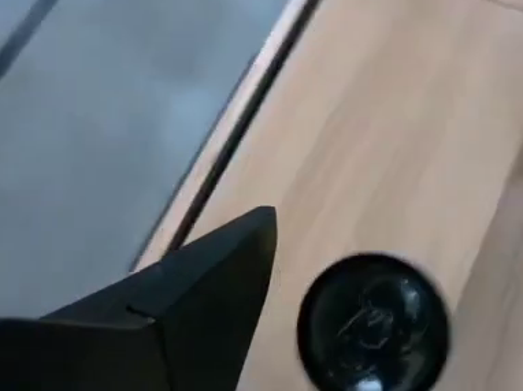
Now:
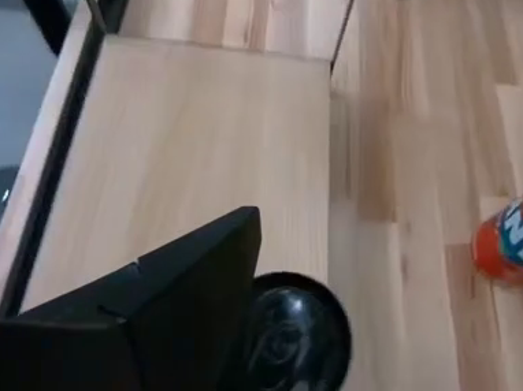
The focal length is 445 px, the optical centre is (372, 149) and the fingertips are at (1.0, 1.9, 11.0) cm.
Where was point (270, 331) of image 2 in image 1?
[364, 311]
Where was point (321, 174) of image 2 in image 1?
[509, 151]
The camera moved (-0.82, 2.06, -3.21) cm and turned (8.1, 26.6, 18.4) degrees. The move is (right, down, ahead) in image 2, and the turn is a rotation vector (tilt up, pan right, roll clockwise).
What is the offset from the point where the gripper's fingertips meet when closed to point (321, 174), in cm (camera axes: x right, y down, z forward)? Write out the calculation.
In image 1: (509, 151)
Lens distortion: small
Corrected for the turn = (509, 151) rotated by (-8.1, -26.6, -18.4) degrees = (305, 204)
Parallax in y = 204 - 174 = 30 px
Pixels from centre = 204 - 149 = 55 px
Depth = (focal length * move down - pixels from centre * move ahead) / parallax = (445 * 2.06 - 55 * (-3.21)) / 30 = (916.7 - (-176.55)) / 30 = 1093.25 / 30 = 36.4 cm
Right of the camera = (x - centre x) * depth / focal length = (321 - 372) * 36.4 / 445 = -4.2 cm
Down from the camera = (y - centre y) * depth / focal length = (174 - 149) * 36.4 / 445 = 2.0 cm
Offset = (right, down, depth) - fingertips = (-4.2, 2.0, 36.4) - (1.0, 1.9, 11.0) = (-5.2, 0.1, 25.4) cm
Is that point where the fingertips would close? no
